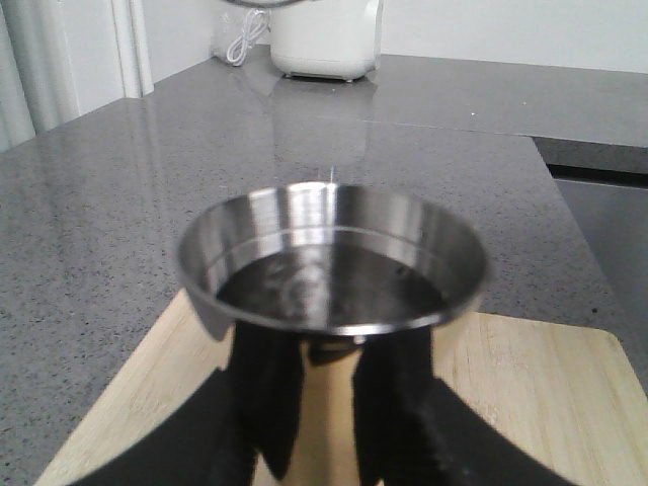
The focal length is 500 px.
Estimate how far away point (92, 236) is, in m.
0.418
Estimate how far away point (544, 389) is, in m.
0.270
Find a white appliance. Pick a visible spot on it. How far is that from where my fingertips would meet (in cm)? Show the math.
Where the fingertips would meet: pixel (322, 364), depth ≈ 11.6 cm
White appliance: pixel (320, 37), depth ≈ 91.4 cm
Forward = object depth - fingertip depth = 91.4 - 11.6 = 79.8 cm
Right of the fingertips ≈ -0.7 cm
Down from the fingertips ≈ -37.0 cm
Total distance = √(forward² + right² + down²) = √(79.8² + (-0.7)² + (-37.0)²) = 88.0 cm
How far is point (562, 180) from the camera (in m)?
0.754
